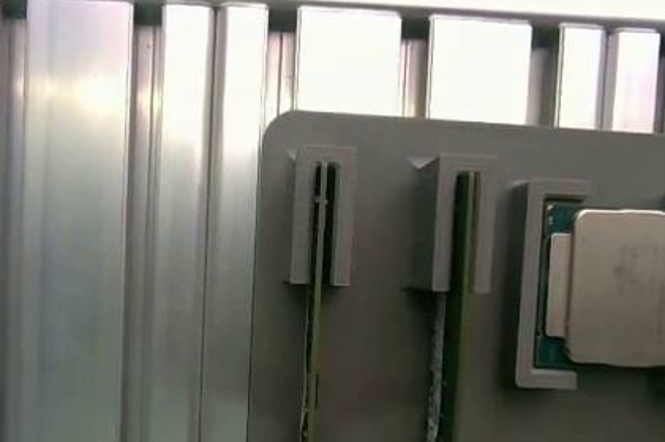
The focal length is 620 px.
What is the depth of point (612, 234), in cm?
17.1
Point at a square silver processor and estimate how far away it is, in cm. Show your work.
Pixel: (638, 262)
Edge pixels: (633, 367), (640, 211)
Size in the image = √((640 - 633)² + (367 - 211)²) = 156 px
True size ≈ 4.4 cm
Depth = focal length × true size / size in the image = 620 × 4.4 / 156 = 17.5 cm
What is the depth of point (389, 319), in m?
0.184
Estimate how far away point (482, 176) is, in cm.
15.8
